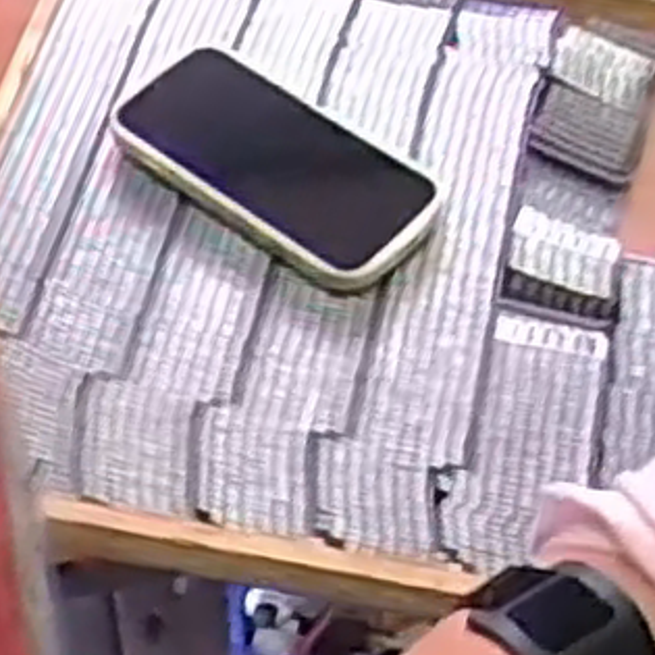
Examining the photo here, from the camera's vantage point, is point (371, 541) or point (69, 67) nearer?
point (371, 541)

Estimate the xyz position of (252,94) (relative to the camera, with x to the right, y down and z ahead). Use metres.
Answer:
(-0.039, -0.120, 0.763)

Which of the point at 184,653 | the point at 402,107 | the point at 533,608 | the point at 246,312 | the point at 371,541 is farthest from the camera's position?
the point at 184,653

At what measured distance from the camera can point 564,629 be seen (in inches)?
14.90

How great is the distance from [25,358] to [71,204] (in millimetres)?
105

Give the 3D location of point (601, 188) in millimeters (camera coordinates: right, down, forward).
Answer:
(142, -72, 778)

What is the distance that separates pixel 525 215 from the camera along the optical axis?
0.743 metres

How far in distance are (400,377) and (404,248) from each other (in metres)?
0.071

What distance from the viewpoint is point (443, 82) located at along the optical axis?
803 mm

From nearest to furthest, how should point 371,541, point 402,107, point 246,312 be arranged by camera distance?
1. point 371,541
2. point 246,312
3. point 402,107

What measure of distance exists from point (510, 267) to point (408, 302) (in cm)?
5.4

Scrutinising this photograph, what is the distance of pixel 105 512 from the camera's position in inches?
24.57

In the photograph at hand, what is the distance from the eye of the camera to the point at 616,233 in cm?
75.2

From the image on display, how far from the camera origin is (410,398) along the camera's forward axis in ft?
2.209

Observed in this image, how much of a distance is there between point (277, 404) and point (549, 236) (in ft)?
0.554

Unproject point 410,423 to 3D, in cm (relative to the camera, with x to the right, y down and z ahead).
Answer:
(3.7, 4.3, 66.5)

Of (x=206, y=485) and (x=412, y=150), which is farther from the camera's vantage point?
(x=412, y=150)

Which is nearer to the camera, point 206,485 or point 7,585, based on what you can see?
point 7,585

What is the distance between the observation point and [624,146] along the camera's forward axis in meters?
0.794

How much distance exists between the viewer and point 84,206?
2.438 feet

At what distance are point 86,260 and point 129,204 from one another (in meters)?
0.041

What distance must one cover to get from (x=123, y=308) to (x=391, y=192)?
5.74 inches

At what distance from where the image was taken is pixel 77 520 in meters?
0.625
